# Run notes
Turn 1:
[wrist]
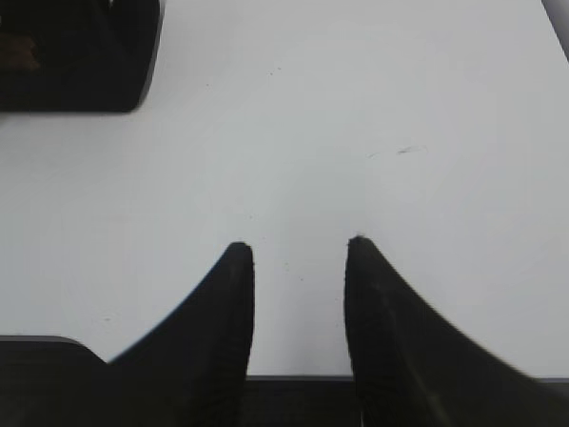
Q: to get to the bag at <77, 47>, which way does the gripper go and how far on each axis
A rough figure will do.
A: 0.17 m left; 0.02 m up; 0.29 m forward
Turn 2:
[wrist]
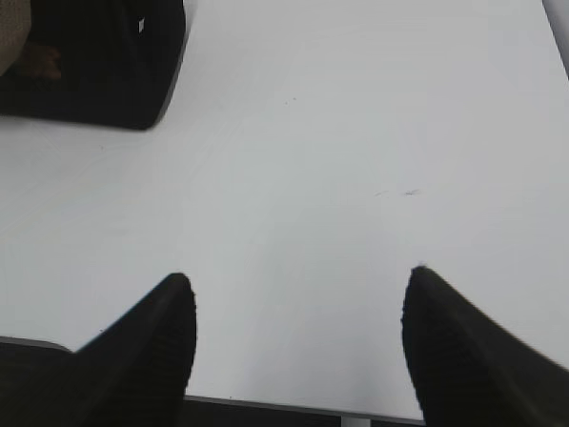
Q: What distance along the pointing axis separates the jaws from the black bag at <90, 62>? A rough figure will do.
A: about 0.30 m
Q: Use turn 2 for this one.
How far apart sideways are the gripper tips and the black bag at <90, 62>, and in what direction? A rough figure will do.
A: 0.16 m left
